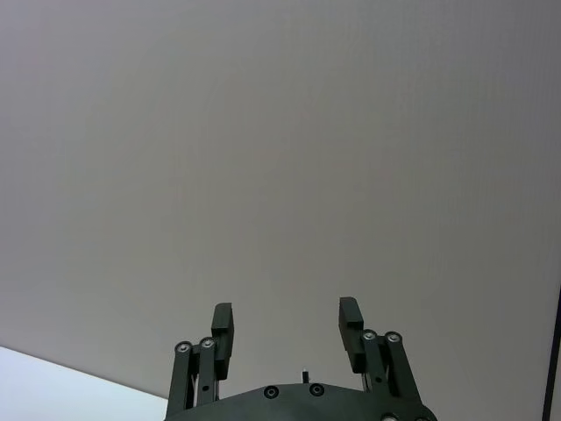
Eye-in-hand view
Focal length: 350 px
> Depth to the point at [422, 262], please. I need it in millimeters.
approximately 251 millimeters
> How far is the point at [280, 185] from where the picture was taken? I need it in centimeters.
approximately 28.2 centimeters
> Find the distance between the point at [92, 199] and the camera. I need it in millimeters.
approximately 372 millimeters
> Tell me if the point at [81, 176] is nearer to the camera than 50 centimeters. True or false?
true
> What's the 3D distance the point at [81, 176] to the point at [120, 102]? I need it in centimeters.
approximately 10.1 centimeters
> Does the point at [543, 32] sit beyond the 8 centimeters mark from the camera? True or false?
true
